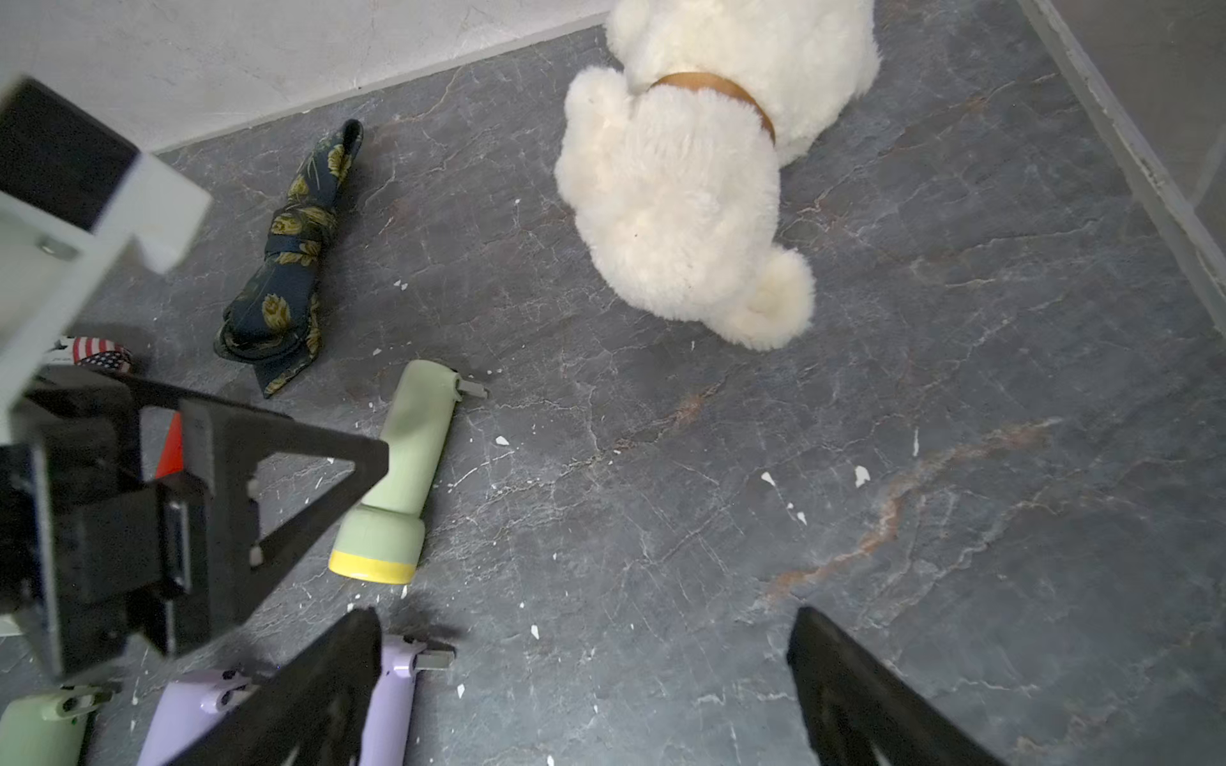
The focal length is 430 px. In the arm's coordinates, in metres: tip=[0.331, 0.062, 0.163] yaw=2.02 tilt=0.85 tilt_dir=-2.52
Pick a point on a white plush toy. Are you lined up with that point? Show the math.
White plush toy: at (670, 161)
Where the gripper would land, going straight down: (644, 589)
Gap right in the image ~ 0.026 m
Gap up in the image ~ 0.171 m
Image right, in the arm's axes = (cos(yaw), sin(yaw)) = (cos(2.02), sin(2.02)) = (-0.434, 0.901)
Image up, in the arm's axes = (-sin(yaw), cos(yaw)) = (-0.901, -0.434)
Move = gap right * image right + gap up * image up = 0.026 * (-0.434, 0.901) + 0.171 * (-0.901, -0.434) = (-0.165, -0.051) m
Goal = tip + move = (0.331, 0.062) + (-0.165, -0.051) = (0.166, 0.011) m
Distance to move = sqrt((-0.165)**2 + (-0.051)**2) = 0.173 m
Lined up (within 0.02 m)? 0.173 >= 0.02, so no
